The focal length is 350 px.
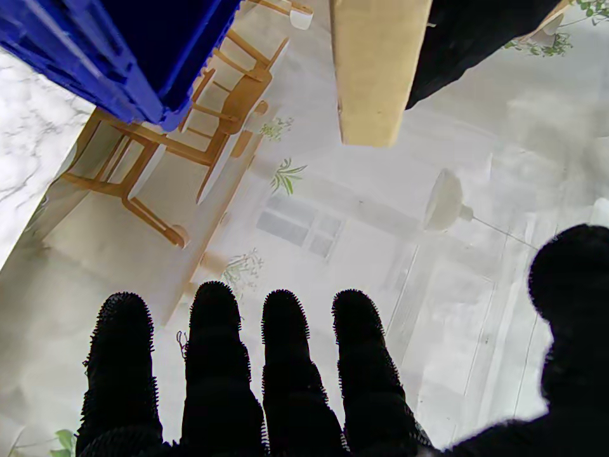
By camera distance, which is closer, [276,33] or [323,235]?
[323,235]

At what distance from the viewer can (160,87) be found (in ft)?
0.858

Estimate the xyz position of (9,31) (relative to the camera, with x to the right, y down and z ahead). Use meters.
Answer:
(-0.137, -0.092, 0.159)

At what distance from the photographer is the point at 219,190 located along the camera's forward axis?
67.4 cm

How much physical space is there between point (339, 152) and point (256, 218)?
21.5 cm

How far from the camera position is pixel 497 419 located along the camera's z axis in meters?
0.594

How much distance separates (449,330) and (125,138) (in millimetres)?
714

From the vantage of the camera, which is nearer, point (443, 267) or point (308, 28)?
point (443, 267)

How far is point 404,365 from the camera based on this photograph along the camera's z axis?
597 millimetres

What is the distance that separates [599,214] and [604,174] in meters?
0.101

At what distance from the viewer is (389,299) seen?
2.061 ft

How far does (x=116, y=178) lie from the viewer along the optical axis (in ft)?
2.196

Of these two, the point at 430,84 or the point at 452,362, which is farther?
the point at 452,362

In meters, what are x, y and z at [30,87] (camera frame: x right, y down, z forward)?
(-0.256, -0.131, 0.319)

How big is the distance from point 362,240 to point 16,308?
57.7 centimetres

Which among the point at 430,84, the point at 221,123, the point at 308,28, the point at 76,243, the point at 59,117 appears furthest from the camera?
the point at 308,28

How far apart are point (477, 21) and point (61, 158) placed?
1.495 ft

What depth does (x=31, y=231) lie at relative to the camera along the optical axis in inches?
22.44

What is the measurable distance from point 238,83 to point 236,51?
0.246 ft

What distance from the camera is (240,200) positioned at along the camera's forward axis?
666 mm

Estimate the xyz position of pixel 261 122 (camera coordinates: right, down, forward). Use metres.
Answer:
(-0.090, -0.218, 0.714)

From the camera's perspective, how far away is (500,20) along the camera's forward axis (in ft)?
0.576

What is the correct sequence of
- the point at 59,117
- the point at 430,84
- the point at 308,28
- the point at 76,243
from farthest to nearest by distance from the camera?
1. the point at 308,28
2. the point at 76,243
3. the point at 59,117
4. the point at 430,84
